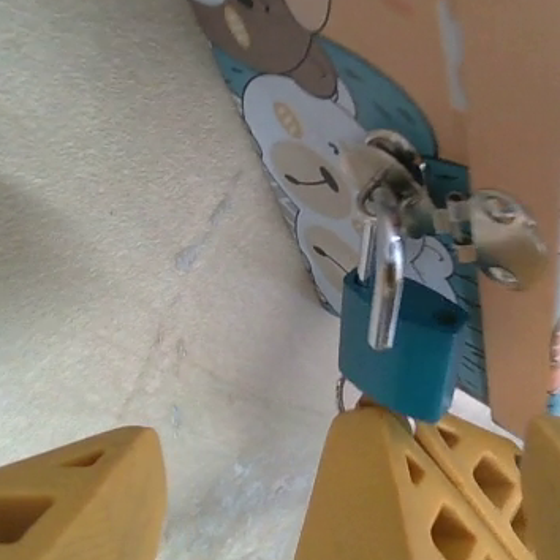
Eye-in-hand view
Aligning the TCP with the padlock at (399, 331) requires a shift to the right.
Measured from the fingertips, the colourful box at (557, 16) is 6.8 cm away.
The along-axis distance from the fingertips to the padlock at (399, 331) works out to 2.5 cm.
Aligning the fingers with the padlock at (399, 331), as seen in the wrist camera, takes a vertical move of 0.4 cm up.
